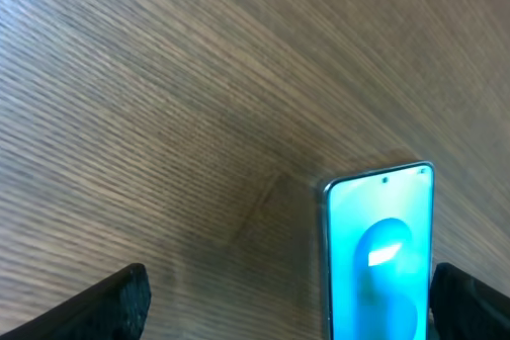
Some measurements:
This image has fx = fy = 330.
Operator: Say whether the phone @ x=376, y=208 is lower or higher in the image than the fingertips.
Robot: The phone @ x=376, y=208 is higher in the image.
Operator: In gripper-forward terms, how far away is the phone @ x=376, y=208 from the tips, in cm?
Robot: 6.7 cm along the approach axis.
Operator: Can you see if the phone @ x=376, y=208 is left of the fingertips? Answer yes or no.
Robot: no
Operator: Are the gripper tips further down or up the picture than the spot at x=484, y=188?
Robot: In the picture, the gripper tips appear further down.
